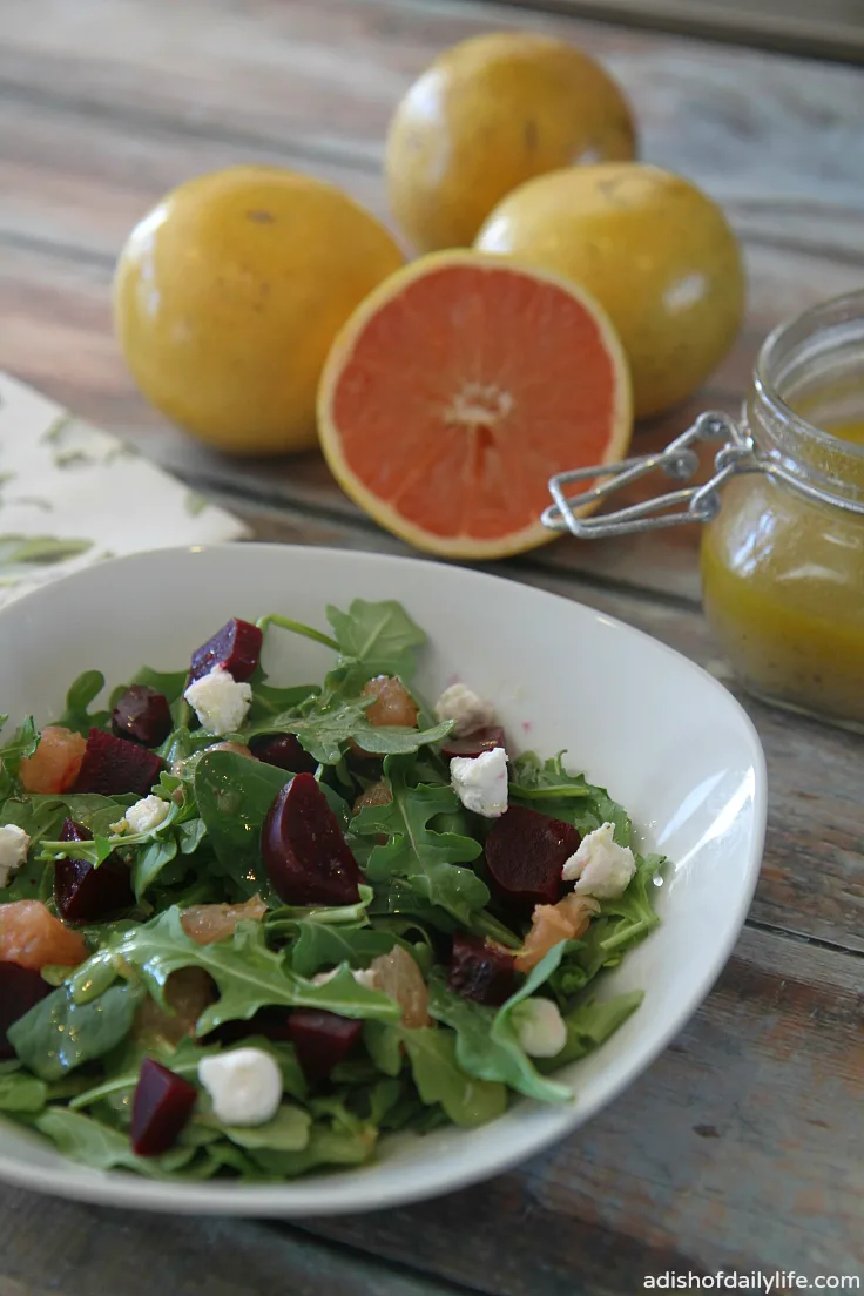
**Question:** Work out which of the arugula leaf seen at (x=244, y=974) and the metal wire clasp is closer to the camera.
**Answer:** arugula leaf

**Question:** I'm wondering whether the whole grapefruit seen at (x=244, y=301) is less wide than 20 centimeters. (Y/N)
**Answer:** Y

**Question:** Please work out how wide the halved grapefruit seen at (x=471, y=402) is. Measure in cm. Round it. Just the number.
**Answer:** 10

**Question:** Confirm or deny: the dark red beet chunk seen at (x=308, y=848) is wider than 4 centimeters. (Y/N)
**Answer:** N

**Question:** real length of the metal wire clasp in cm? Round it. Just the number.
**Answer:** 6

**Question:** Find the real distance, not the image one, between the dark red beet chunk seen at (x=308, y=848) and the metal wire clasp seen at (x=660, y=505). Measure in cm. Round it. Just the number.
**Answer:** 15

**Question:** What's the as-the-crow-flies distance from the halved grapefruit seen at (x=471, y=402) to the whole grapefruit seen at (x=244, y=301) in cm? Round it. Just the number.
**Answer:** 8

